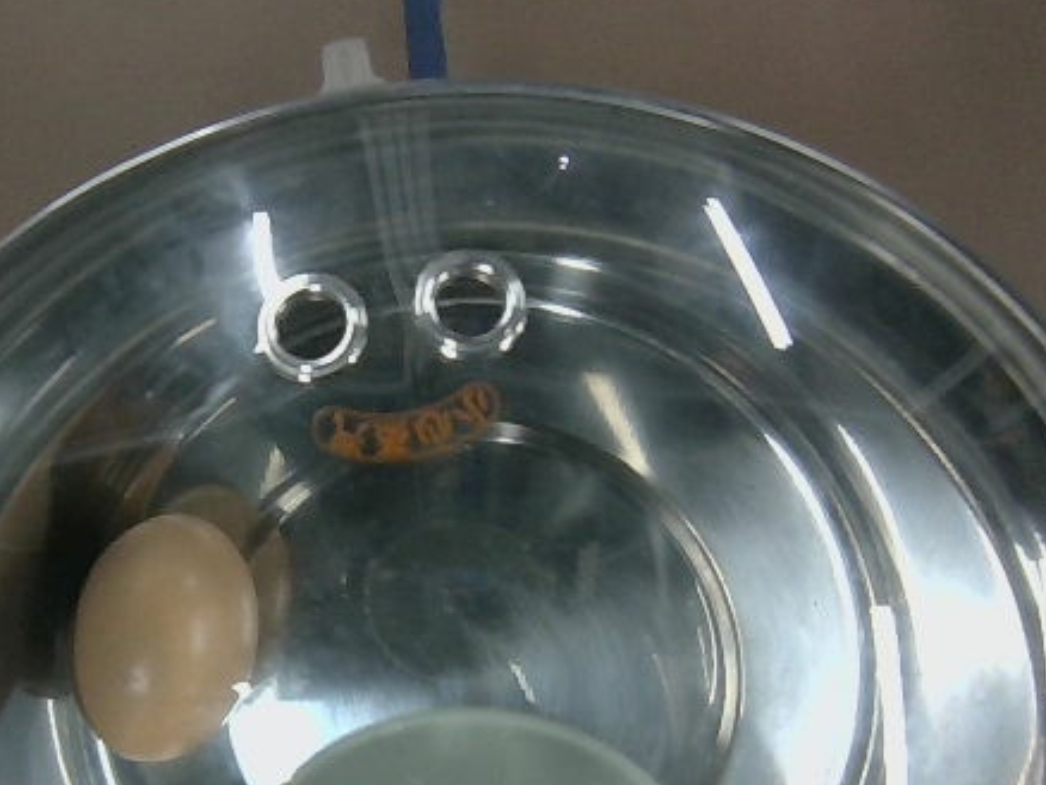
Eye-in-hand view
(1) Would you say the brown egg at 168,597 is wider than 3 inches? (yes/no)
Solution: No.
